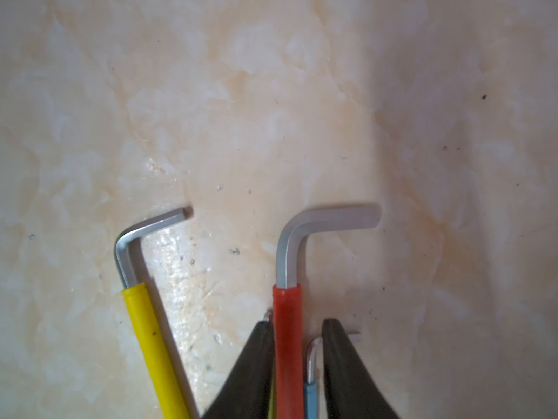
[request] Tell me the along-axis distance from the gripper's tips to the red key at column 286, row 303. Use cm. Digits only.
[reply] 1.5
[request] how far should the hand go to the side and up or down to be in front of the red key at column 286, row 303
Use cm. Digits only. Positive means right and down.
[reply] -0.4, -0.2
